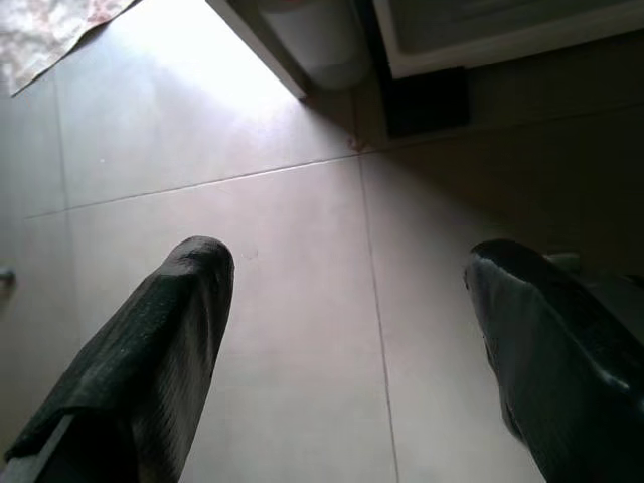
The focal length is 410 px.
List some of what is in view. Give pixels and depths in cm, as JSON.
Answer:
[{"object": "tiled floor", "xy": [283, 331], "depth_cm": 64.8}]

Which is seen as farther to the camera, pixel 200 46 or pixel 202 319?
pixel 200 46

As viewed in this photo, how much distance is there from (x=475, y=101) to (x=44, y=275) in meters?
0.852

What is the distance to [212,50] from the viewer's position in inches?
27.18

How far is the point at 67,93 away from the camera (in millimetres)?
785

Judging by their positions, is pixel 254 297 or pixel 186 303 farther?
pixel 254 297

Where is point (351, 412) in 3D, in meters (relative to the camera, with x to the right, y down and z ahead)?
(0.036, 0.262, 0.620)

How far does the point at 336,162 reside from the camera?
0.632 m

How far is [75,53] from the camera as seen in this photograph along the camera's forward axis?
77.6 cm

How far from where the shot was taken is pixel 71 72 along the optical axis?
78.2cm

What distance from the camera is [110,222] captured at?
76.3 centimetres

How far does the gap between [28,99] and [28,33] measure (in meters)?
0.127

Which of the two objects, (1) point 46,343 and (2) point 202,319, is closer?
(2) point 202,319

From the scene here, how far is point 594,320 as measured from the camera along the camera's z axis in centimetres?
6.2

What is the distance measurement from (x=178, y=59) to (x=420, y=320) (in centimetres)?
59.9

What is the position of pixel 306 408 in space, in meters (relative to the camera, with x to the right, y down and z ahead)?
(-0.034, 0.263, 0.637)

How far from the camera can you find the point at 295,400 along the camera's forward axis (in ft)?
2.106

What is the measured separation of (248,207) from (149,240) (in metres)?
0.209
